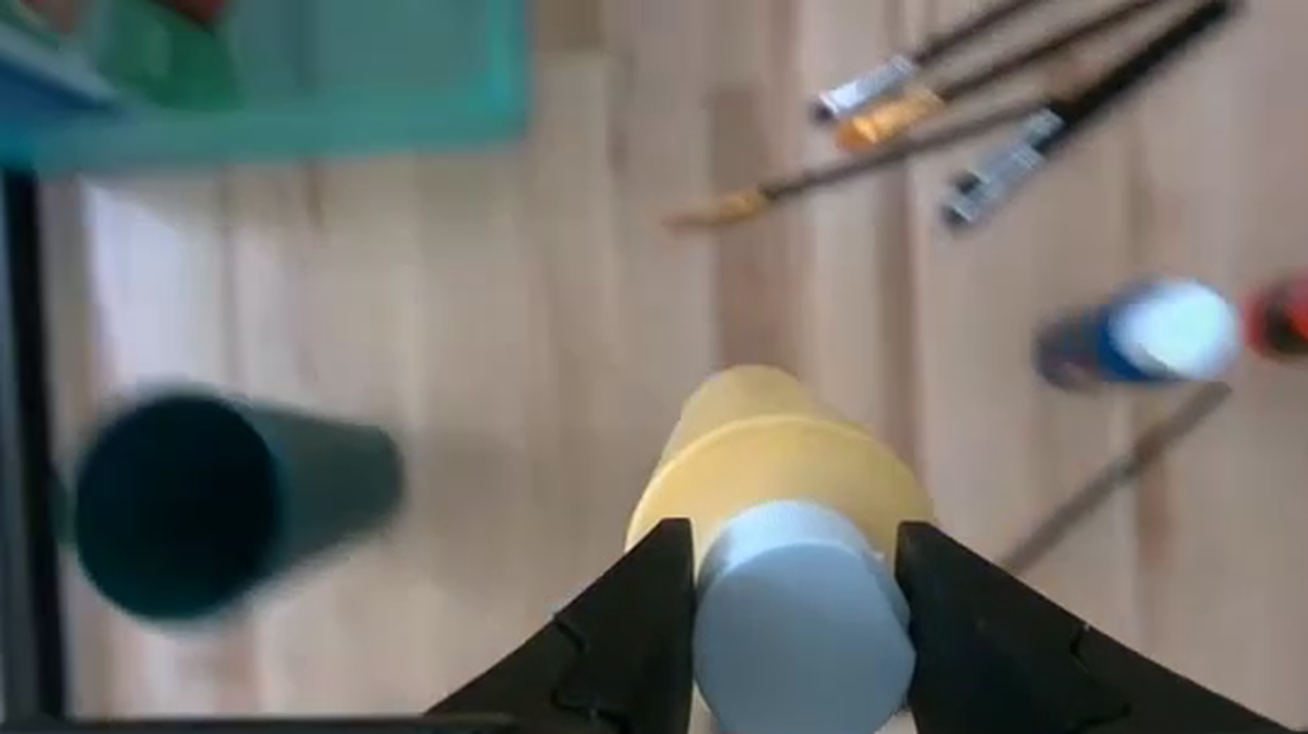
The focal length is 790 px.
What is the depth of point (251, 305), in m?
0.369
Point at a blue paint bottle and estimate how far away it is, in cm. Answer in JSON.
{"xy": [1160, 336], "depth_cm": 24.3}
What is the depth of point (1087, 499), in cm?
34.0
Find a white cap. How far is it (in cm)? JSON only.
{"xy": [803, 650], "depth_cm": 9.3}
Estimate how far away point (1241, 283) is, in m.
0.333
